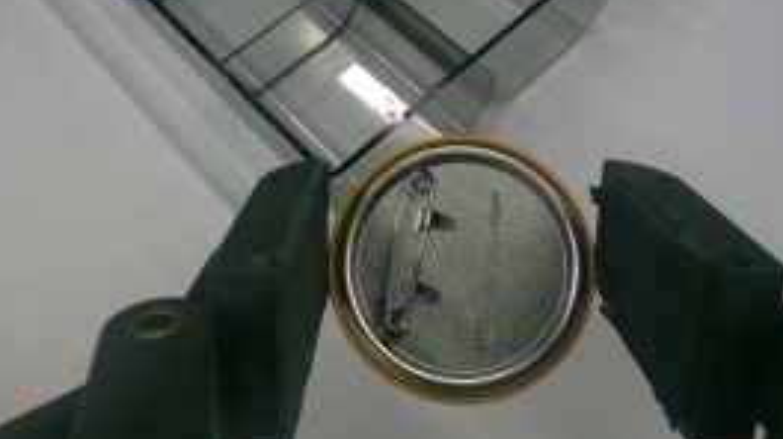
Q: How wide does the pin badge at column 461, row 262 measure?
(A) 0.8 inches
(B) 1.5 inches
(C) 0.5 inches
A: B
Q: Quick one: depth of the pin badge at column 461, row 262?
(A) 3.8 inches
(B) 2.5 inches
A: A
